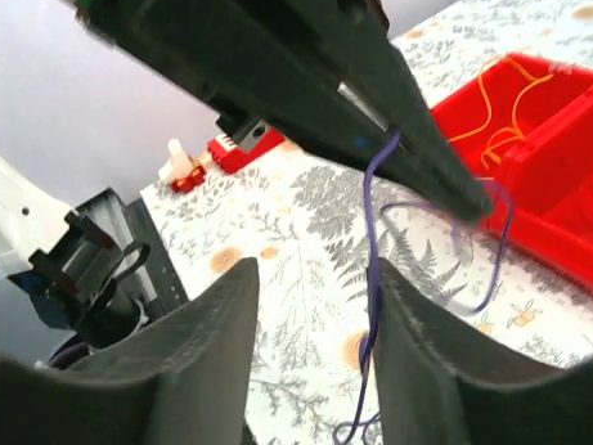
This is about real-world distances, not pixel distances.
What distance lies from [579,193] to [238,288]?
44.1 cm

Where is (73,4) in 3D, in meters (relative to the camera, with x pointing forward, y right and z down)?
(0.126, -0.056, -0.055)

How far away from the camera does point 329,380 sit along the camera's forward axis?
0.421 metres

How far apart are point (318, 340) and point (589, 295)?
8.89 inches

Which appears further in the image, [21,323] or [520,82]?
[21,323]

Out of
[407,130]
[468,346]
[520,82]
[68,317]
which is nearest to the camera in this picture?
[468,346]

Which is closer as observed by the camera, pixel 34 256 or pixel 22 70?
pixel 34 256

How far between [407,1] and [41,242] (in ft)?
2.333

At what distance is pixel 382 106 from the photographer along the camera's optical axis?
0.472ft

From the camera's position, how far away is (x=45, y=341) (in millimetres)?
602

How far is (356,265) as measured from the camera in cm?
50.0

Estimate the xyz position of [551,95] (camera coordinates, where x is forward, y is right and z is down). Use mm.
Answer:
(497, 259, -129)

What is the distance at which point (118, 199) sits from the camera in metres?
0.790

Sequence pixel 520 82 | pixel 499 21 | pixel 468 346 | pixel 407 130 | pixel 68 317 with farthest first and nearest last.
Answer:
pixel 499 21
pixel 520 82
pixel 68 317
pixel 407 130
pixel 468 346

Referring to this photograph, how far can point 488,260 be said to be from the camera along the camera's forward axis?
445 mm

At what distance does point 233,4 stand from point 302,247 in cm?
43.2

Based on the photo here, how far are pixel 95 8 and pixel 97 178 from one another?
2.325ft

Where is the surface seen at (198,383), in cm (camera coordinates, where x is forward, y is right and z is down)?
(7.5, -1.4, 2.3)

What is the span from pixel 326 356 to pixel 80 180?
0.519 m

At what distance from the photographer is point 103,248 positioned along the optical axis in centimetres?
47.8

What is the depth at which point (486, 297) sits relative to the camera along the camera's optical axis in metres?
0.420

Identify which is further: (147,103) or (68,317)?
(147,103)

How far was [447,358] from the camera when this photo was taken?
7.5 cm
